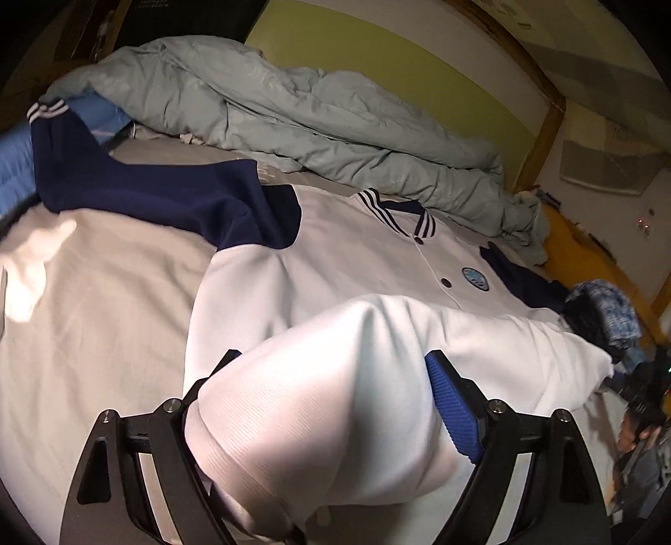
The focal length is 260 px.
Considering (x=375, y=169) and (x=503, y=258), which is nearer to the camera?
(x=503, y=258)

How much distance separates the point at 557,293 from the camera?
21.05 inches

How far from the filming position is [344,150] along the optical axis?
1.701 feet

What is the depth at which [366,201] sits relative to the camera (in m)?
0.471

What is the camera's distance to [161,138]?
0.437 m

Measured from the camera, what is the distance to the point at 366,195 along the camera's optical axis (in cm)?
48.0

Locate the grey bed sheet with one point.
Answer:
(105, 294)

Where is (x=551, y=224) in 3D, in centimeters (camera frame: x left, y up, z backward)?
(-94.3, 25.3, -81.2)

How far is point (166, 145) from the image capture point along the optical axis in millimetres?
412

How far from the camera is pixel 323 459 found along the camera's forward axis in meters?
0.070

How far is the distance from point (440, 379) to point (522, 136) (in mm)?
1513

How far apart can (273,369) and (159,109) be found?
2.064 ft

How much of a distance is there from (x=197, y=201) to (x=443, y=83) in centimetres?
106.4

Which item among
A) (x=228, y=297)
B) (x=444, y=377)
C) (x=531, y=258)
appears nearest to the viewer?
(x=444, y=377)

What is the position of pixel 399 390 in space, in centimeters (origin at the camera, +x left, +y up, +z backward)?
(-2.7, -4.6, -10.1)

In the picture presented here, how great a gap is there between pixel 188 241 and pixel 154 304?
85mm

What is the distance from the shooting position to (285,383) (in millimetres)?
80

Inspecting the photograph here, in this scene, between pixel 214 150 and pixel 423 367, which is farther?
pixel 214 150
